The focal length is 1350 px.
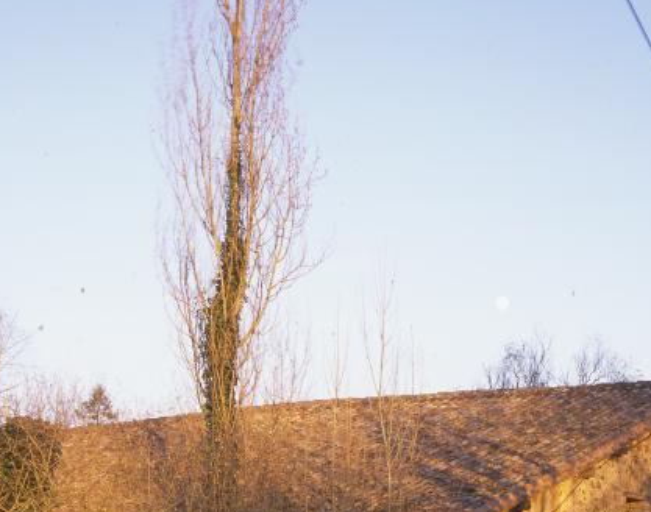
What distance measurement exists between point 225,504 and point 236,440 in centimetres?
83

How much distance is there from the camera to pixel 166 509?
16540 mm

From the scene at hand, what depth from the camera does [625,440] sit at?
20.2m

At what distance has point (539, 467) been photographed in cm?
1910

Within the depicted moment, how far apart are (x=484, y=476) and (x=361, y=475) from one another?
2.25 m

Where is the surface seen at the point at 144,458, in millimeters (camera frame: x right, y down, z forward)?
(-2376, 2648, 17514)

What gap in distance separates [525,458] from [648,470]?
3.08 m

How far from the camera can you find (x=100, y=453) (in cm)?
1814

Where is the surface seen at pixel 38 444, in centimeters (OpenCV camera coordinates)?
(-364, 238, 1685)

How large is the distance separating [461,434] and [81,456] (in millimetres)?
6788

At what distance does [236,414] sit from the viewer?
681 inches

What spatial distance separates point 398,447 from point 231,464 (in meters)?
2.24

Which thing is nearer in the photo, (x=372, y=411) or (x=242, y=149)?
(x=242, y=149)

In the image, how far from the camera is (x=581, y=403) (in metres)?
22.4

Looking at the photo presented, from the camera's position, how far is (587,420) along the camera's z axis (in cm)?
2127

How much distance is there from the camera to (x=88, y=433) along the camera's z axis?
1970cm

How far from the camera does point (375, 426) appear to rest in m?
21.4

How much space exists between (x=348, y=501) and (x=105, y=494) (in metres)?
3.11

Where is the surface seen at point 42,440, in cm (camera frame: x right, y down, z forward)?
(-360, 235, 1695)
